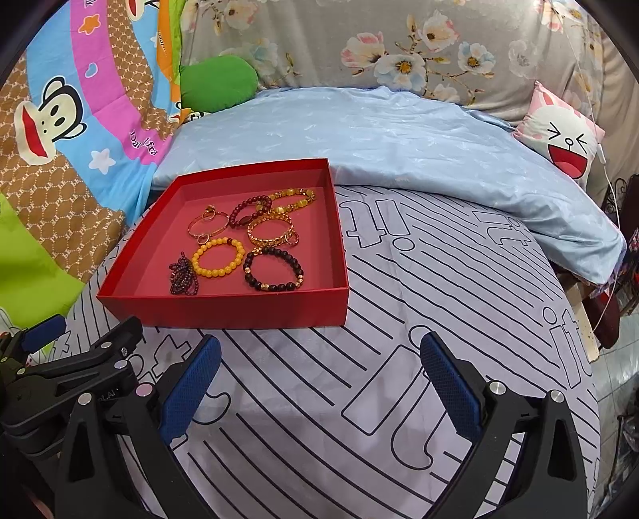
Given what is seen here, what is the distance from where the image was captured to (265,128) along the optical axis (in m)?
0.491

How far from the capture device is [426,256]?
0.838ft

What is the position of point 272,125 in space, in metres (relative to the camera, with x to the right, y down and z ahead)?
(-0.113, -0.336, 0.504)

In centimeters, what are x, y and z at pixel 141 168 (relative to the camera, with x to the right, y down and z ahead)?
(-37.2, -20.8, 38.4)

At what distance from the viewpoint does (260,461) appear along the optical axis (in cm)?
12.9

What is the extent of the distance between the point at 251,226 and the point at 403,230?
7.30 inches

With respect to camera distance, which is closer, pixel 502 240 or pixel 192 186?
pixel 502 240

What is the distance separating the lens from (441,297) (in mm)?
218

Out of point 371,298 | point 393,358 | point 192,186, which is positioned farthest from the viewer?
point 192,186

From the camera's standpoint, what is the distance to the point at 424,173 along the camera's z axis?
1.081ft

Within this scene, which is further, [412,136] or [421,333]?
[412,136]

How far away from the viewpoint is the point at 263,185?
13.77 inches

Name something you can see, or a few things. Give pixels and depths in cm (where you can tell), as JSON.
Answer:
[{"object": "dark red bead strand", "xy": [184, 278]}, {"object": "yellow bead bracelet", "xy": [218, 274]}, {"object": "shallow red box", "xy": [240, 311], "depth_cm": 17.8}, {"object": "gold chain bracelet", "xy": [272, 232]}, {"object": "black bead bracelet", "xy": [272, 286]}, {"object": "gold bangle", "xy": [208, 228]}]

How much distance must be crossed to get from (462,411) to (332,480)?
117mm

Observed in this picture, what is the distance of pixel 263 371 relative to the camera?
0.578 feet

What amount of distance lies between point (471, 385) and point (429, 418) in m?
0.112

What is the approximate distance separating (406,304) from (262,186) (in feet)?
0.869

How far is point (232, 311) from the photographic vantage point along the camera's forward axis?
0.179 metres
